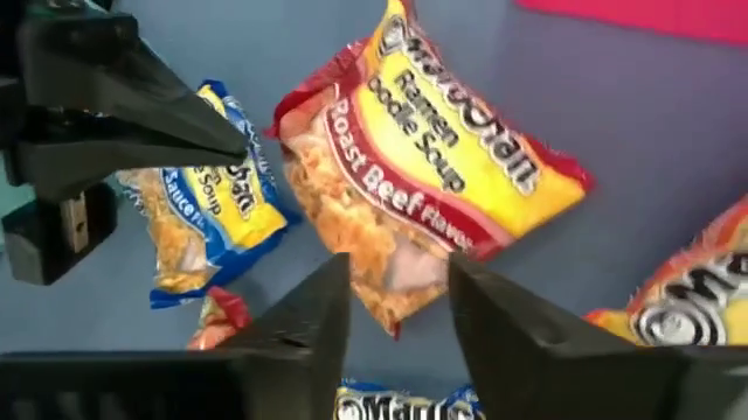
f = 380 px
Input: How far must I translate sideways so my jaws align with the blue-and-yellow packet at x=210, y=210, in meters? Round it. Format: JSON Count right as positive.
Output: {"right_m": -0.11}
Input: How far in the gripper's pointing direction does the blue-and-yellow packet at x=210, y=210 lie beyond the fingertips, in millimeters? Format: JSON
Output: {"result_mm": 117}
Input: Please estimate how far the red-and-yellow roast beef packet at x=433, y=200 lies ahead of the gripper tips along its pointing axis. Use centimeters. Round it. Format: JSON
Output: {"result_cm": 5}
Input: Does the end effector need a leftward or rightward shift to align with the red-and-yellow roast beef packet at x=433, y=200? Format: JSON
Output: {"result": "right"}
